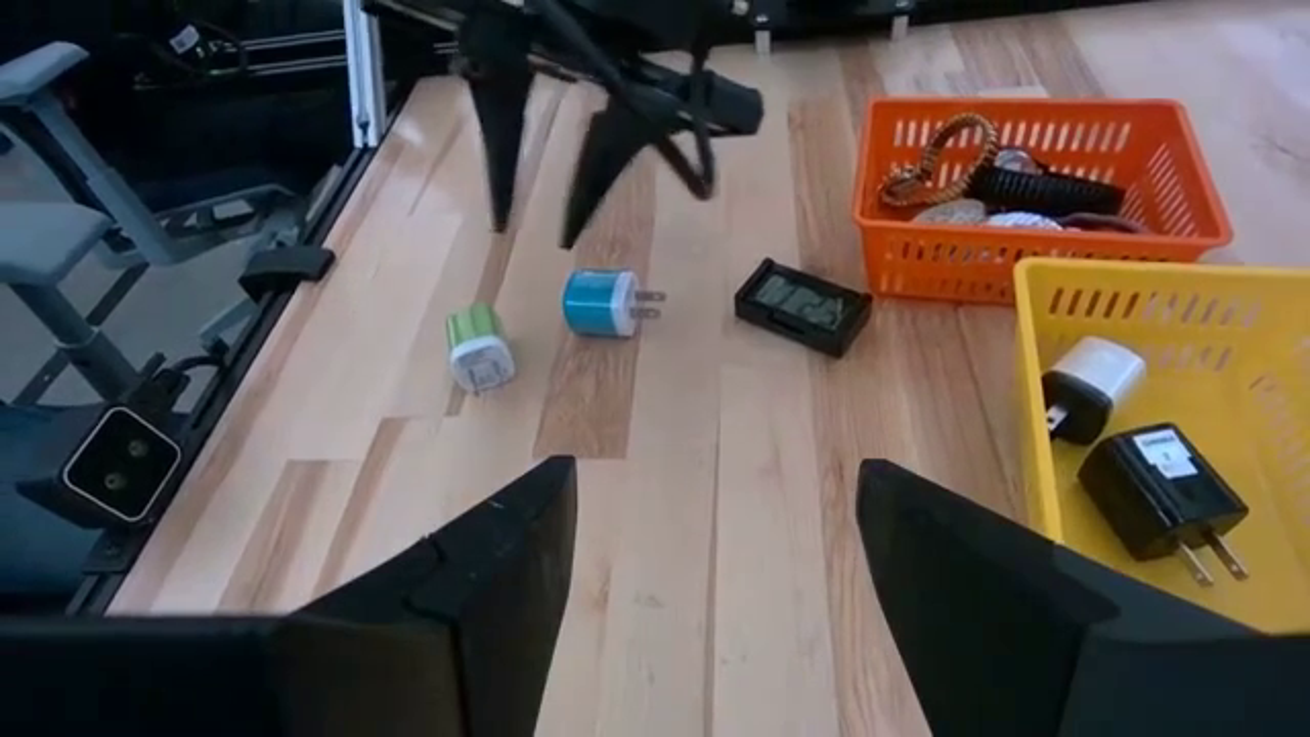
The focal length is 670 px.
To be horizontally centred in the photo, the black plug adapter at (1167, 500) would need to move left.
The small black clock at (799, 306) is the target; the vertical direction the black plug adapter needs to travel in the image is up.
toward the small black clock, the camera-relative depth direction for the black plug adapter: farther
